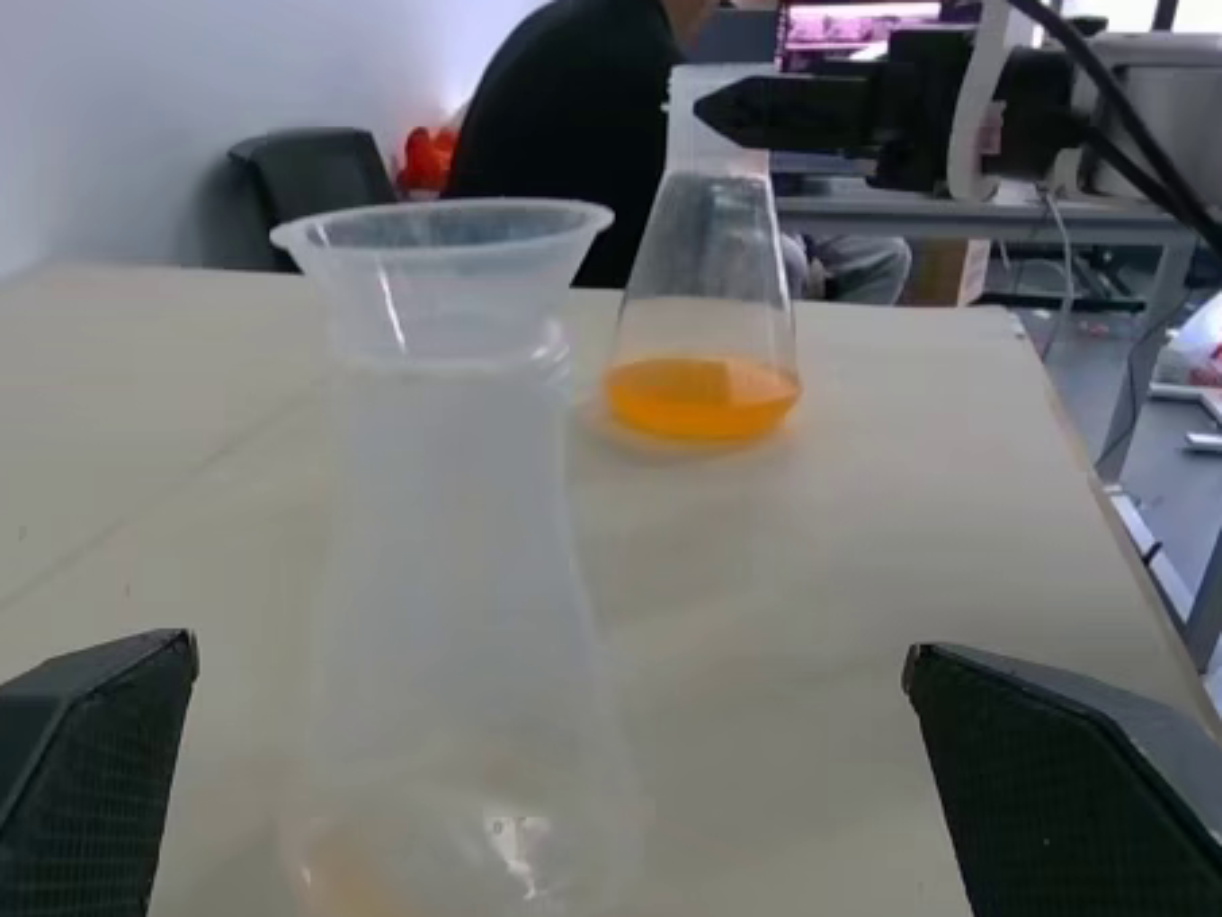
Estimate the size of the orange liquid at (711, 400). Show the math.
Physical size ≈ 8.1 cm
Edges: (608, 400), (797, 400)
Size in pixels = 797 - 608 = 189 px
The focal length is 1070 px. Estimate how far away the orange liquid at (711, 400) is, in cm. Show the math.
Depth = focal length × physical size / size in pixels = 1070 × 8.1 / 189 = 45.9 cm
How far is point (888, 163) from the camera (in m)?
0.346
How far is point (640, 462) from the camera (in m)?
0.464
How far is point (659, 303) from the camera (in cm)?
44.1
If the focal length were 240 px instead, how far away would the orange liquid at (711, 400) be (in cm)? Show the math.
Depth = focal length × physical size / size in pixels = 240 × 8.1 / 189 = 10.3 cm
